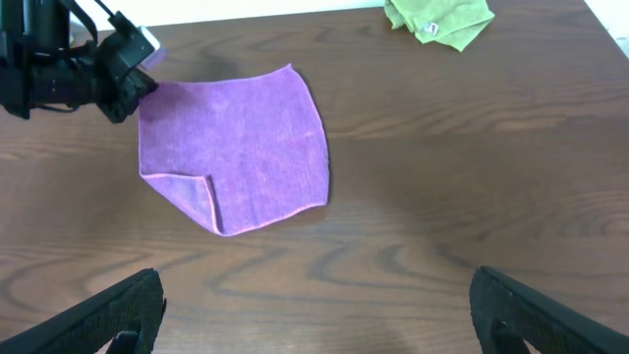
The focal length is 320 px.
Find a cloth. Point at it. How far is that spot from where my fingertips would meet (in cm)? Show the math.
Where the fingertips would meet: at (310, 292), depth ≈ 9.5 cm
Cloth: at (234, 163), depth ≈ 51.5 cm
Ahead = object depth − fingertip depth = 51.5 − 9.5 = 42.0 cm
Right of the fingertips ≈ -12.4 cm
Down from the fingertips ≈ -5.3 cm
Distance = √(ahead² + right² + down²) = √(42.0² + (-12.4)² + (-5.3)²) = 44.1 cm
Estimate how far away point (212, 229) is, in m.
0.46
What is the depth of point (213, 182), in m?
0.50
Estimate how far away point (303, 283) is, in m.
0.42
